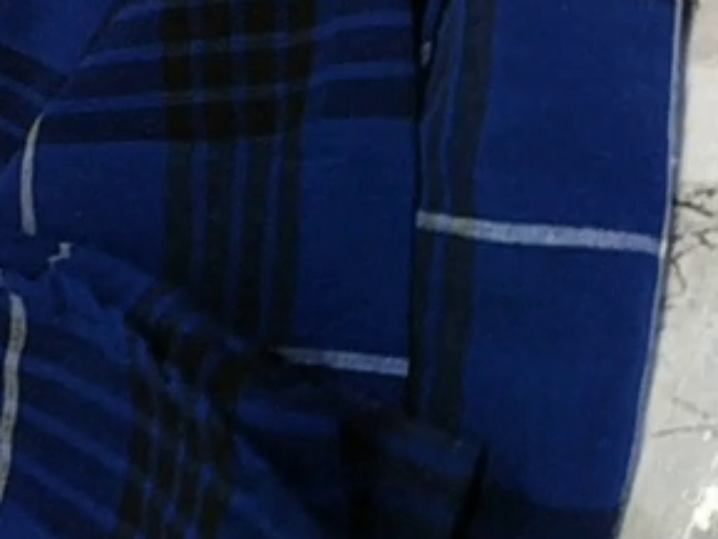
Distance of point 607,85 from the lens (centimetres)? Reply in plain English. About 13.7 cm from the camera.
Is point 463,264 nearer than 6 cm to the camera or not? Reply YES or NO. NO
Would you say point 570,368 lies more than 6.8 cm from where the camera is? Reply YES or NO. YES
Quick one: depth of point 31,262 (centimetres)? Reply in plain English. Approximately 16.6 cm.
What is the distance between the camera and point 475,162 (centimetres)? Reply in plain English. 13.7 cm or so.
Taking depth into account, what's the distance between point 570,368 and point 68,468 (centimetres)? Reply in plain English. The distance is about 9.3 cm.
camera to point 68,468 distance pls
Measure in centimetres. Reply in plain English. Close to 15.2 cm.
